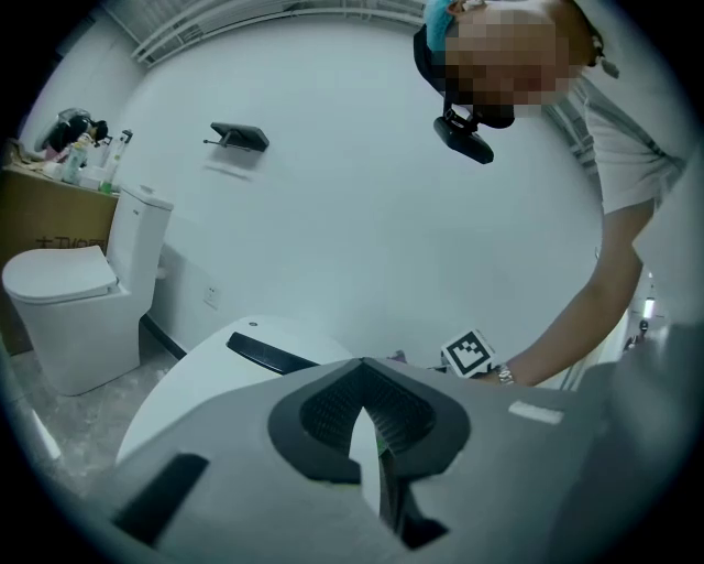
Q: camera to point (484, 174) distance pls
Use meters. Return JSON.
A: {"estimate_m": 0.52}
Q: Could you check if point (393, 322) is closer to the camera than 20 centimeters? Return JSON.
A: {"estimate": false}
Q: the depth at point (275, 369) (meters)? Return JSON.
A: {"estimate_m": 0.31}
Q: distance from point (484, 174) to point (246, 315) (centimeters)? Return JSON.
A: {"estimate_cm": 110}
